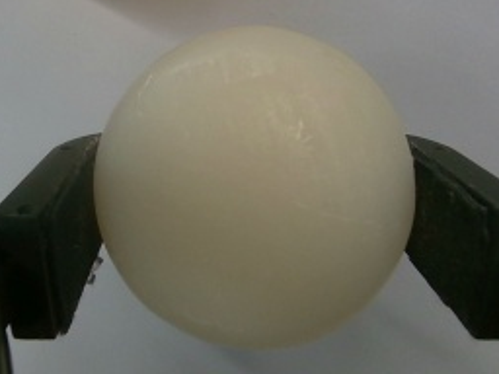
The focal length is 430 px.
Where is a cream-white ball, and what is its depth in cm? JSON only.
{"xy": [256, 184], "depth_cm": 7.5}
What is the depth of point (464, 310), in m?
0.073
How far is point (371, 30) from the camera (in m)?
0.156
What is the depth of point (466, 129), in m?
0.142
